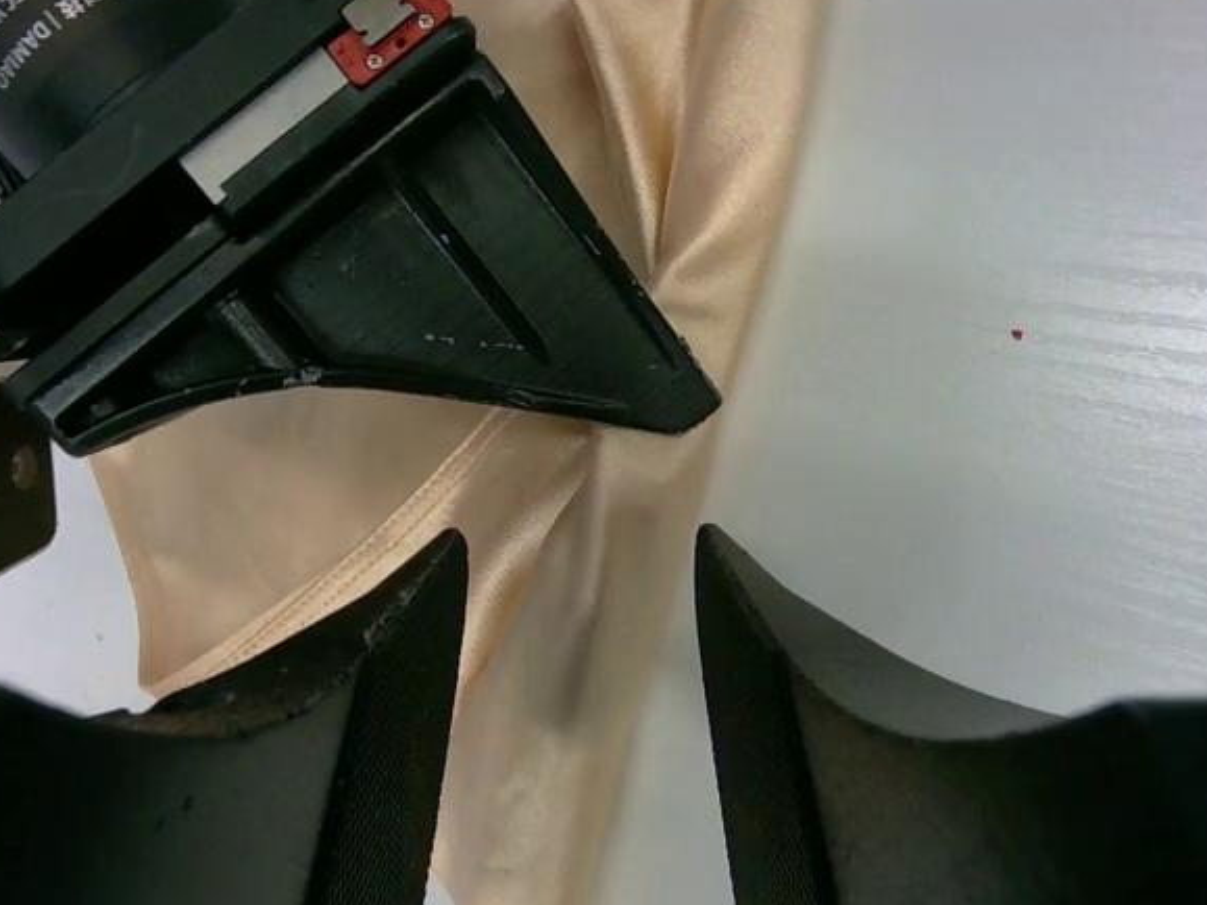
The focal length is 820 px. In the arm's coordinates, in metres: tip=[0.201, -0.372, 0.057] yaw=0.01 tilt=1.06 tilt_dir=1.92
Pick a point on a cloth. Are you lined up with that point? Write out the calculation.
Cloth: pixel (657, 53)
Going straight down, the gripper lands at: (677, 537)
Error right in the image ≈ -0.001 m
Error up in the image ≈ 0.115 m
Image right, in the arm's axes = (cos(yaw), sin(yaw)) = (cos(0.01), sin(0.01)) = (1.000, 0.010)
Image up, in the arm's axes = (-sin(yaw), cos(yaw)) = (-0.010, 1.000)
Move = error right * image right + error up * image up = -0.001 * (1.000, 0.010) + 0.115 * (-0.010, 1.000) = (-0.002, 0.115) m
Goal = tip + move = (0.201, -0.372) + (-0.002, 0.115) = (0.199, -0.257) m
Distance to move = sqrt((-0.002)^2 + 0.115^2) = 0.115 m
Lined up (within 0.02 m)? 0.115 >= 0.02, so no
